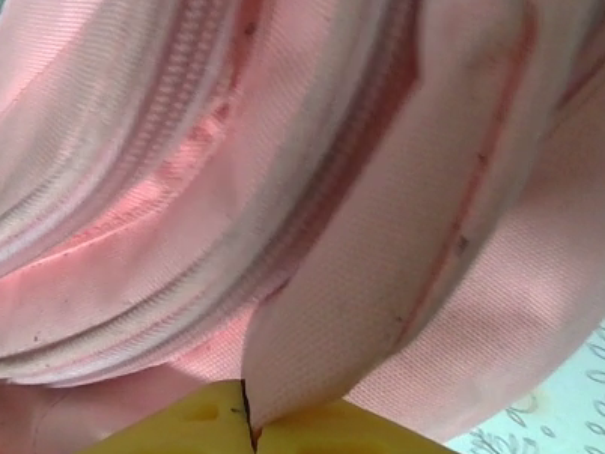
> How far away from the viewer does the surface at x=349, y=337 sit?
82 mm
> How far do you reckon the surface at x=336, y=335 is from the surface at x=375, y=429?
13 mm
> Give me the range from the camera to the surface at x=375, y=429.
76 mm
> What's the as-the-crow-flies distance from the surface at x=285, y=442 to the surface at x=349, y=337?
17 mm
